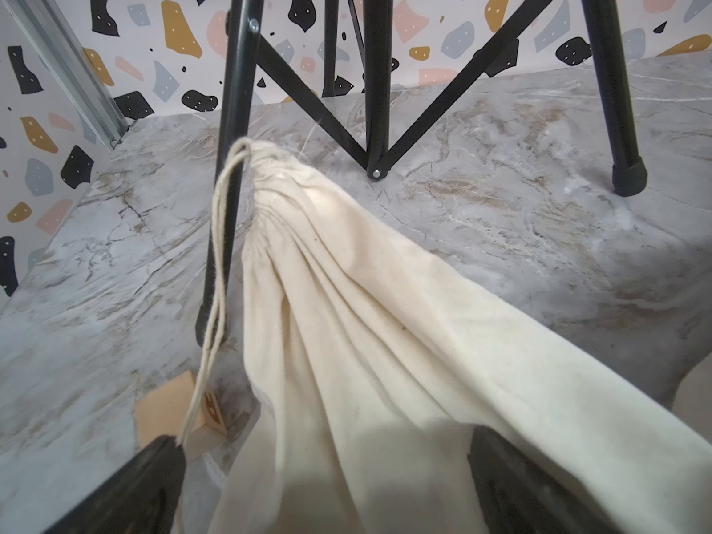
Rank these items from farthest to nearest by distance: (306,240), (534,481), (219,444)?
(219,444) > (306,240) > (534,481)

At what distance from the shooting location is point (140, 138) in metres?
0.368

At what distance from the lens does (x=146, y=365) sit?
180 millimetres

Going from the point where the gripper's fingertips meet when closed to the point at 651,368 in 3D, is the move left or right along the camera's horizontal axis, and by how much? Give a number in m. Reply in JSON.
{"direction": "right", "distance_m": 0.165}

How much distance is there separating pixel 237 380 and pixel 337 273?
0.109m

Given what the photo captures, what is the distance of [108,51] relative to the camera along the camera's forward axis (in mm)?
363

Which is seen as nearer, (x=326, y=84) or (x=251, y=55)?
(x=251, y=55)

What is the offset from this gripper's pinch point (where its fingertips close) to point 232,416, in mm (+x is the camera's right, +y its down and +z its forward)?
(-61, 26, 68)

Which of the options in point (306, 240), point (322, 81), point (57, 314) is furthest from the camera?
point (322, 81)

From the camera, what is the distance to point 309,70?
410 millimetres

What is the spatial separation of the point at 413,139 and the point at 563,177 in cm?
13.3

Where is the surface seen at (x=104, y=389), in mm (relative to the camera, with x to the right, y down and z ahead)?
(-158, 72, 171)

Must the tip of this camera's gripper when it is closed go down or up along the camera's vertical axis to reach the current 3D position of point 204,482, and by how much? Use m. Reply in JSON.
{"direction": "down", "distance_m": 0.049}

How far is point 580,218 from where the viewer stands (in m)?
0.242

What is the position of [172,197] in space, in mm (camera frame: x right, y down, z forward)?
(-185, -65, 285)

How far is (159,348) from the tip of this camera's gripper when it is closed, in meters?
0.154

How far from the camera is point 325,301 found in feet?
0.370

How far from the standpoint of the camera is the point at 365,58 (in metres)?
0.218

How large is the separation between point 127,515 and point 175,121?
441 millimetres

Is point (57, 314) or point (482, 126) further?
point (482, 126)

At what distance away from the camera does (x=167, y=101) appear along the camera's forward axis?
1.353 ft

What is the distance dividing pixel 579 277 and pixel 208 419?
0.777ft

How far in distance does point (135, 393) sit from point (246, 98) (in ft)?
0.565

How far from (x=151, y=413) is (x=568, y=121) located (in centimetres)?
41.4

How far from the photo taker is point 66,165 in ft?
1.116

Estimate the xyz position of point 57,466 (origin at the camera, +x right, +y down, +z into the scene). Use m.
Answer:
(-0.165, 0.103, 0.146)

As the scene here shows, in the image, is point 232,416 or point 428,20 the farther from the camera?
point 428,20
